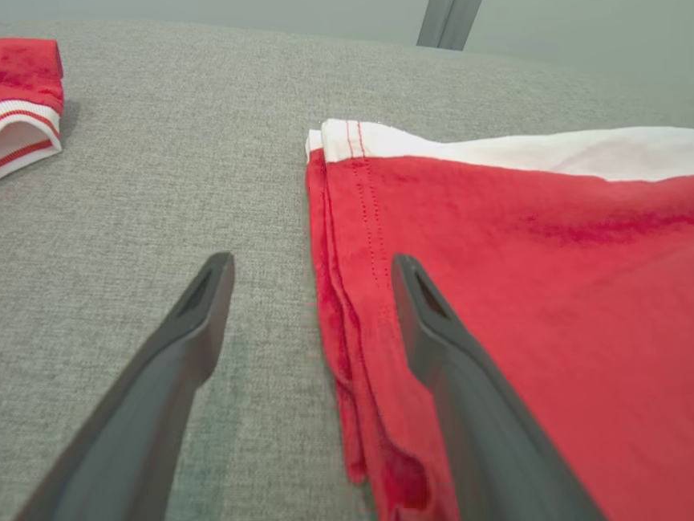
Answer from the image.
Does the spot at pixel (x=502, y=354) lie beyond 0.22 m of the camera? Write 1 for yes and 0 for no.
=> 0
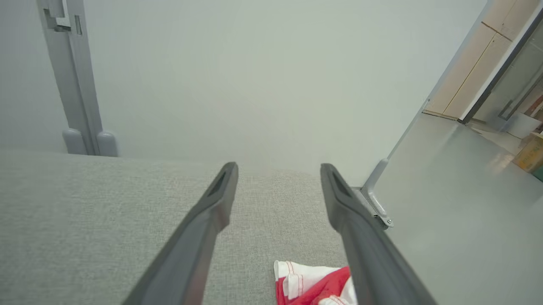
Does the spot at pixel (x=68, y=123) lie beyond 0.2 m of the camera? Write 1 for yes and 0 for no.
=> 1
